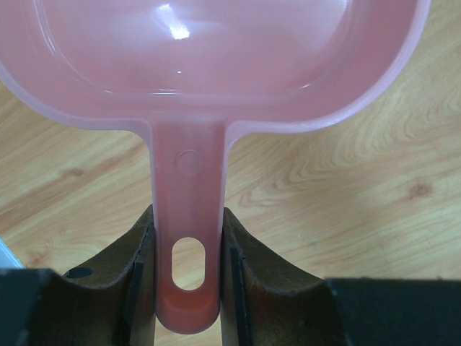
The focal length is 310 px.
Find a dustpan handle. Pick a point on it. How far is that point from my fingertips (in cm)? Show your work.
Where the fingertips would meet: at (190, 213), depth: about 14.9 cm
Dustpan handle: at (188, 144), depth: about 10.2 cm
Forward = object depth - fingertip depth = 10.2 - 14.9 = -4.7 cm
Right of the fingertips: about 0.0 cm
Down from the fingertips: about -2.8 cm
Distance = sqrt(forward^2 + right^2 + down^2) = sqrt((-4.7)^2 + 0.0^2 + (-2.8)^2) = 5.5 cm
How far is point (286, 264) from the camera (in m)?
0.084
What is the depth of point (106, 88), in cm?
12.7
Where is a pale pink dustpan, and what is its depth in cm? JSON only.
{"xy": [192, 72], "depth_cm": 12.3}
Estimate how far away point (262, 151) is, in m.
0.237
